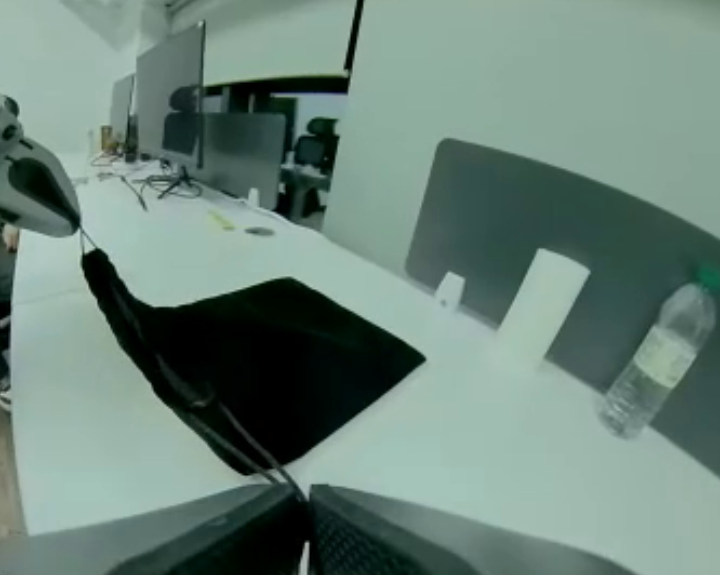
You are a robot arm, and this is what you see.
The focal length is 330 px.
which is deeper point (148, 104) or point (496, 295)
point (148, 104)
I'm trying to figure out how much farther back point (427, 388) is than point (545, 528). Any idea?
13.4 centimeters
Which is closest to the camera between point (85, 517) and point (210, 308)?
point (85, 517)
